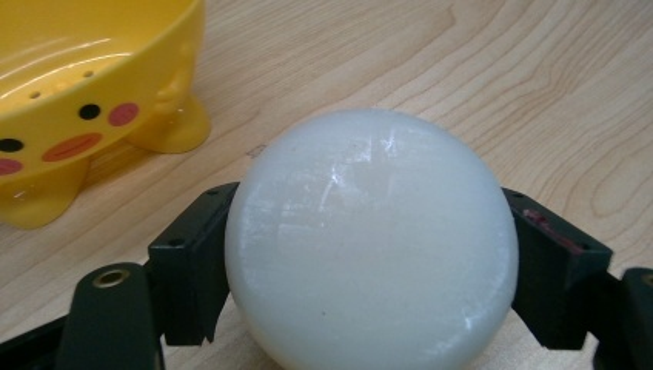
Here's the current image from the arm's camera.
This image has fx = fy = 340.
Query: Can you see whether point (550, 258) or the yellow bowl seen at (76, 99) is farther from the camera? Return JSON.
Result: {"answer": "yellow bowl seen at (76, 99)"}
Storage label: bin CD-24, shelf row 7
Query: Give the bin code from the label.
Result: CD-24
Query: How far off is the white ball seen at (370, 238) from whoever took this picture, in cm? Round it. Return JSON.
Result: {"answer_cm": 7}
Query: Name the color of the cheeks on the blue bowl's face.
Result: Pinkish red, but the bowl is yellow, not blue.
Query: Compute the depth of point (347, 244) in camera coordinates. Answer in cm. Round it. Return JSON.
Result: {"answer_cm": 7}
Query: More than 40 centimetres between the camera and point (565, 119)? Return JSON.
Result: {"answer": false}
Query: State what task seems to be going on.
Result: Gripping or moving a round white object.
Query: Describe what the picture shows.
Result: A dark gripper holds a smooth, round white object above a light wood-grain surface, with a yellow container with a cartoon face at the upper left.
